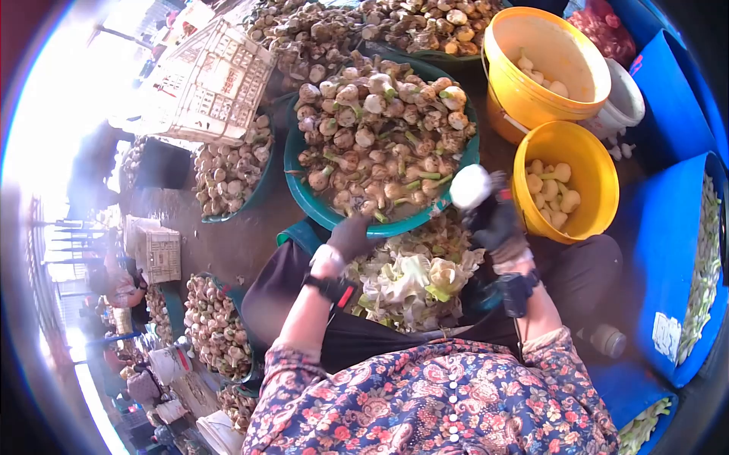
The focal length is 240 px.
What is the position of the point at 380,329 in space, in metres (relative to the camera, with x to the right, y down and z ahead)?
(-0.001, 0.218, 0.501)

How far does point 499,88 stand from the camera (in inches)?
16.29

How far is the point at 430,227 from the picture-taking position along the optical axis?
0.609 metres

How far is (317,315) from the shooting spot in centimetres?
34.9

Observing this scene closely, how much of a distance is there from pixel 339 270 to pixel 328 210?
0.312 meters

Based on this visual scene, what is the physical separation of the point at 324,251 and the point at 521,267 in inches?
12.73

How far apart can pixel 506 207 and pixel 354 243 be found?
25.8cm

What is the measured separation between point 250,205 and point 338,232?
0.717m

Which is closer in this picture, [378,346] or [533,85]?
[533,85]

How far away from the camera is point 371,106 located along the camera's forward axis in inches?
19.90

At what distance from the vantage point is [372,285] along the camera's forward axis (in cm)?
58.8

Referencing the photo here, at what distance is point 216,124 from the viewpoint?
0.477 m

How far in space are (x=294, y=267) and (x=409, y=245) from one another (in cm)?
29.0

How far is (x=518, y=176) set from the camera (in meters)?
0.402

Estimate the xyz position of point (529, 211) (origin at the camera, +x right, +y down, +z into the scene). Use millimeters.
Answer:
(292, -45, 395)

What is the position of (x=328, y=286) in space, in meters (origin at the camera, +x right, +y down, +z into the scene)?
(-0.087, 0.087, 0.374)

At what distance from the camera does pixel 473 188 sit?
0.307 metres

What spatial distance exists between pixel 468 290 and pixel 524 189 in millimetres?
307

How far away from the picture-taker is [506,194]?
0.325 meters

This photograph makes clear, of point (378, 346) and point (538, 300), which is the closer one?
point (538, 300)
